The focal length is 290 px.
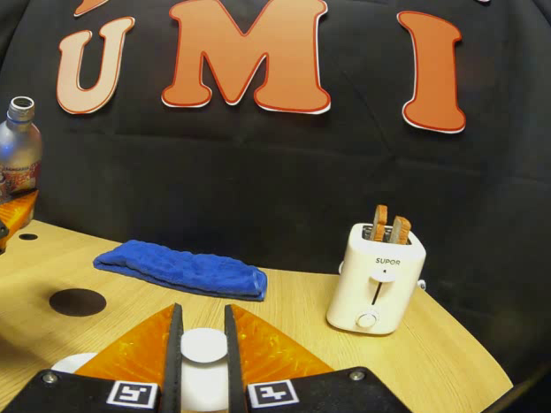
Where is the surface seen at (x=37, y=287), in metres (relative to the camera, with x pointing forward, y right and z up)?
(0.353, -0.409, -0.184)

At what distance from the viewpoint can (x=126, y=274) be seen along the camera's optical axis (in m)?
0.508

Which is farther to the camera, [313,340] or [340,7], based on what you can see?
[340,7]

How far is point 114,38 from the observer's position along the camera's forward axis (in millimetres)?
547

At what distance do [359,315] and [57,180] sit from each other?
2.771 ft

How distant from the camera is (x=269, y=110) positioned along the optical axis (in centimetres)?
54.7

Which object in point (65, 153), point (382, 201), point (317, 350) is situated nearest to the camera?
point (317, 350)

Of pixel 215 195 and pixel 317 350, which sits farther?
pixel 215 195

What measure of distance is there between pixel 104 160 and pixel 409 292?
2.418 ft

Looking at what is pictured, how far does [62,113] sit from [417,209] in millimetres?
967

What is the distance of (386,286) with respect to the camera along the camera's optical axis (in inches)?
14.52

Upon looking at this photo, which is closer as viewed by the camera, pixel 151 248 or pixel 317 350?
pixel 317 350

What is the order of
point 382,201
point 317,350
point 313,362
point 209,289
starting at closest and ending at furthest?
point 313,362
point 317,350
point 209,289
point 382,201

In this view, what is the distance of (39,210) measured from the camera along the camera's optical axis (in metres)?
0.659

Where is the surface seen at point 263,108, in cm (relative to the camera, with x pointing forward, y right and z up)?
(54.6, -1.8, 22.6)

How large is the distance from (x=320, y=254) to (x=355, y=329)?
0.253 metres

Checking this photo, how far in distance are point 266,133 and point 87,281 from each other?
1.629 ft

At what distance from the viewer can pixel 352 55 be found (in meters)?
0.481

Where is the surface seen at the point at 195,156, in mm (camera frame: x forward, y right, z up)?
(595, -176, 124)

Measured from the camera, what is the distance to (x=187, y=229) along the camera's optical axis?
0.638m

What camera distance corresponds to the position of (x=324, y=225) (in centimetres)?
60.2

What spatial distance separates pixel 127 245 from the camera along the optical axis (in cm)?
60.2

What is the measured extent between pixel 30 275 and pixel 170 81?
0.582 m
